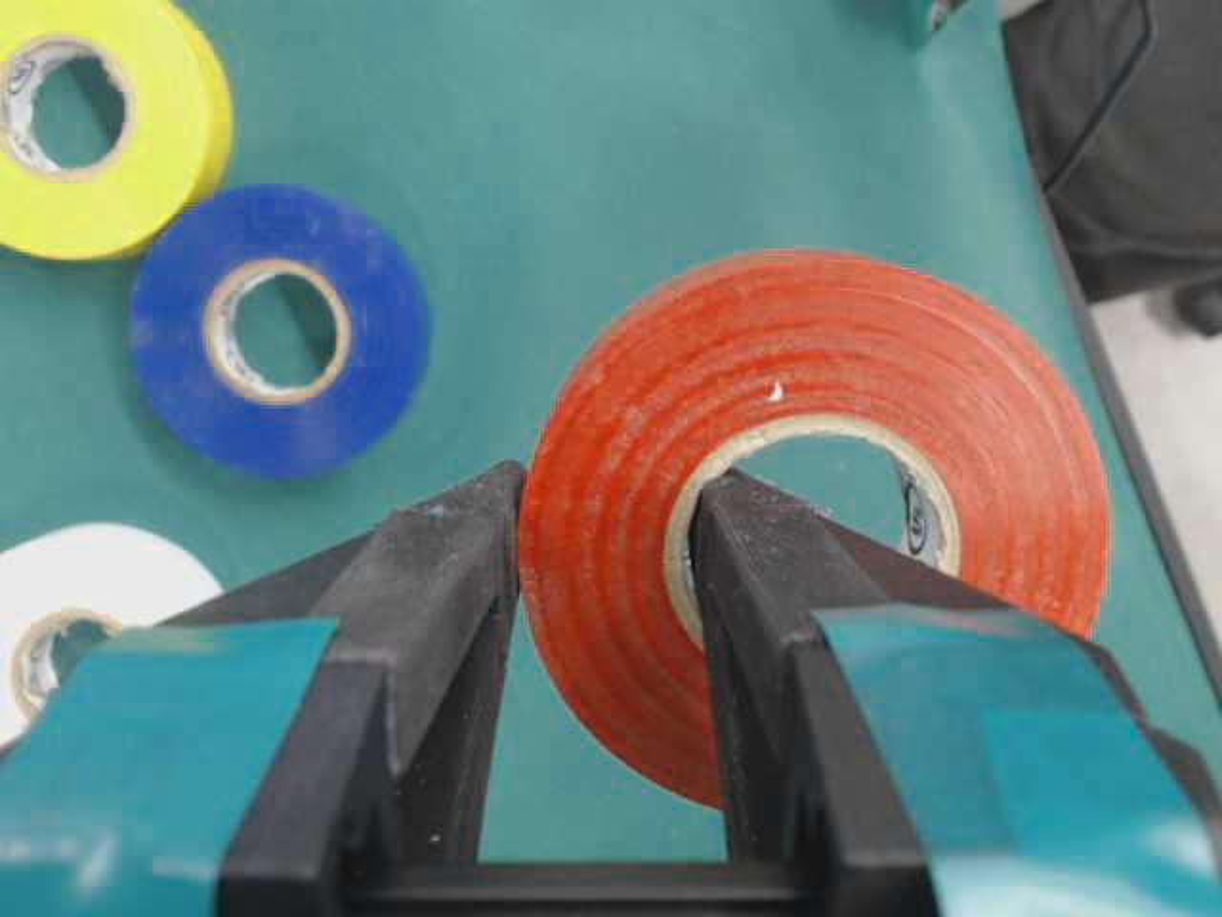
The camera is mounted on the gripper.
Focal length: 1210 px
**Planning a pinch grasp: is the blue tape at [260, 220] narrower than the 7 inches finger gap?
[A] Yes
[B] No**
[A] Yes

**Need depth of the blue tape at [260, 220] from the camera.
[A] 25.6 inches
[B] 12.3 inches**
[B] 12.3 inches

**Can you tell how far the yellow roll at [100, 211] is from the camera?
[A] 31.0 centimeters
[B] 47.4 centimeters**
[A] 31.0 centimeters

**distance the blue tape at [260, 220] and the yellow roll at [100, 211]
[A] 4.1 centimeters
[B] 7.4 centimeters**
[A] 4.1 centimeters

